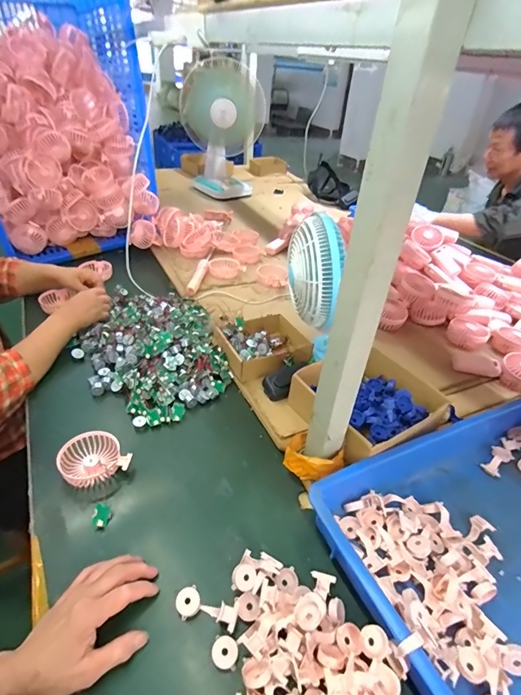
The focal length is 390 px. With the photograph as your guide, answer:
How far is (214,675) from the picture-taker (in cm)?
41.3

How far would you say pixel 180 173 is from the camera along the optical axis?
5.954 feet

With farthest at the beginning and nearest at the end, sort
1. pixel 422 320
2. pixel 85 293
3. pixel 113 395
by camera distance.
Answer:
pixel 422 320, pixel 85 293, pixel 113 395

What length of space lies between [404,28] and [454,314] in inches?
28.19

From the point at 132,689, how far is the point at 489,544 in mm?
465

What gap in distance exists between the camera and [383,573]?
1.590ft

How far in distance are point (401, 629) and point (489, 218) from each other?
1216mm

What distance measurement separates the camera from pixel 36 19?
3.642 ft

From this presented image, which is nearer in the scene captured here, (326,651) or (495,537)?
(326,651)

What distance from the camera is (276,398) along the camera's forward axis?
71.3 centimetres

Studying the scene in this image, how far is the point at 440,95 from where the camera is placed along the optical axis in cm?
32.4

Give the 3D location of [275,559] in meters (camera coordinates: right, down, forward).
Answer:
(0.020, 0.273, 0.500)

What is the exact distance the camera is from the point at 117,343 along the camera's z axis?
0.810 metres

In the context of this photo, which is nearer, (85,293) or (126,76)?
(85,293)

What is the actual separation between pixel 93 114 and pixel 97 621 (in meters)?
1.271

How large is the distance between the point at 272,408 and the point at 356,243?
379 mm

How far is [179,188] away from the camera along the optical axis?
5.673ft

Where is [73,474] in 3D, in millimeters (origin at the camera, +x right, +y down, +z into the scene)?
(-283, 192, 585)

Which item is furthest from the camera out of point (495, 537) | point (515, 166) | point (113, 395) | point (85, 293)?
point (515, 166)

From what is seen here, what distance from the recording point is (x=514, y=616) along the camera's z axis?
0.476m

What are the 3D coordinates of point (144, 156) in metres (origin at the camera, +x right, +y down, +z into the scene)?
(-0.342, -0.563, 1.145)

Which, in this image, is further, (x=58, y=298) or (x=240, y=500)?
(x=58, y=298)

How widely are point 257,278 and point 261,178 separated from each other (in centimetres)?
104.3
